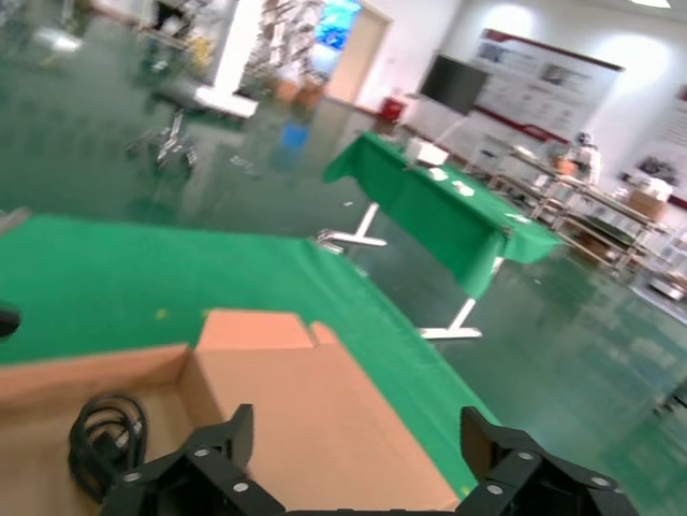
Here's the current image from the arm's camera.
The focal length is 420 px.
How far is the spot at <75, 144> from where the picture was taken? The depth is 2.60 metres.
How far is the spot at <353, 371> from where the picture was taken? The depth is 0.54 metres.
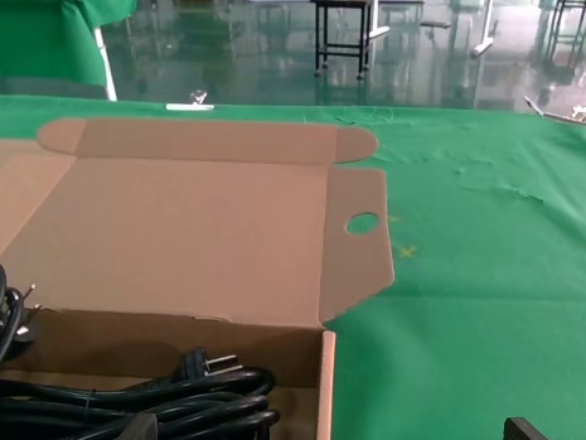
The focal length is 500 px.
How far is the spot at <235, 115> from where the picture was taken? The depth is 0.72 metres.
How far is the spot at <464, 382> from where the picture was taken? The depth is 0.31 metres.
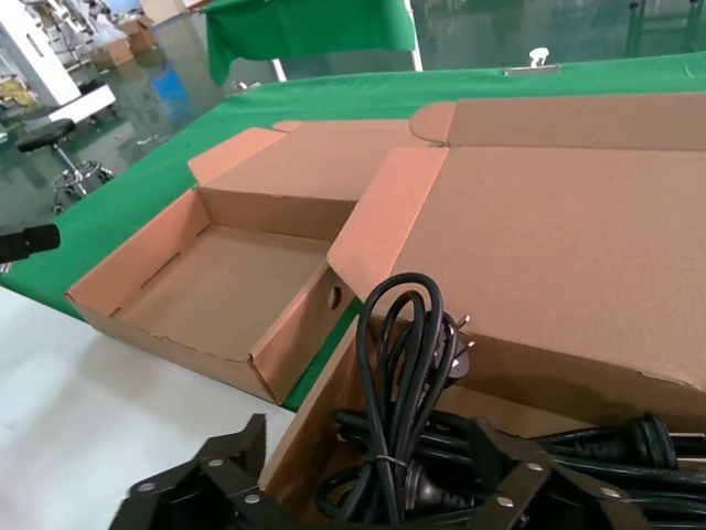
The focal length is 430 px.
How far is the spot at <198, 103> from where the picture was taken? The depth is 3.50 metres.
How far is the spot at <60, 130> from where the picture was taken? The depth is 2.42 metres.
